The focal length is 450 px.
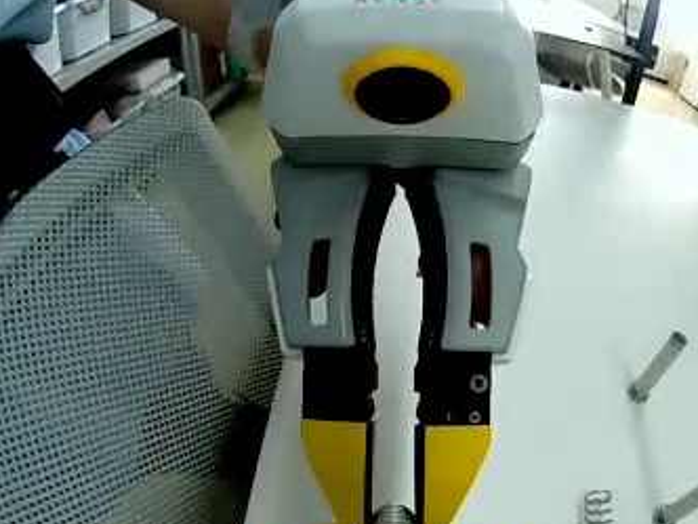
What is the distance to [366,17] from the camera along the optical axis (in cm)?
8.2

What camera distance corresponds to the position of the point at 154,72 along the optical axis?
194.0 cm

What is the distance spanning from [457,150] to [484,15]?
0.05 metres

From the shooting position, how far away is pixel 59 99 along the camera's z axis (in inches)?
8.35

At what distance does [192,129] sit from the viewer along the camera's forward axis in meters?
0.26

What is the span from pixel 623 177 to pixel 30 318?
575 mm

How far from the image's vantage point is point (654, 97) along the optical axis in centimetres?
322.2

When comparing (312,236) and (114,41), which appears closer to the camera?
(312,236)

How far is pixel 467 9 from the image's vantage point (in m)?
0.08

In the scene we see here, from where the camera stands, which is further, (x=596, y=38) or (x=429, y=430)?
(x=596, y=38)

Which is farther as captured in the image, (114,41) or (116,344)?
(114,41)

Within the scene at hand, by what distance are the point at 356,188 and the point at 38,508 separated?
199mm

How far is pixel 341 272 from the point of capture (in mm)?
137

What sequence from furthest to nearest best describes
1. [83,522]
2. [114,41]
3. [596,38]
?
[114,41] → [596,38] → [83,522]

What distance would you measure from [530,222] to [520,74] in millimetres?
318

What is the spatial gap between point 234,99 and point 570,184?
2770 mm

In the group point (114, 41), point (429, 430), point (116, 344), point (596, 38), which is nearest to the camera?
point (429, 430)

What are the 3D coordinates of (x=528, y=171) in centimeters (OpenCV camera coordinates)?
(5.8, -3.1, 13.5)

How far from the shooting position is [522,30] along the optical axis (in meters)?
0.08

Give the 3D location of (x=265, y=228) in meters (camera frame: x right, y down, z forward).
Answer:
(-0.059, -0.024, 0.314)

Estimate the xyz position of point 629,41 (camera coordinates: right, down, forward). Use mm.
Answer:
(662, -568, 839)

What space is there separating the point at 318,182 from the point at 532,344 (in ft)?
0.67

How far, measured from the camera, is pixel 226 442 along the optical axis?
25.4cm
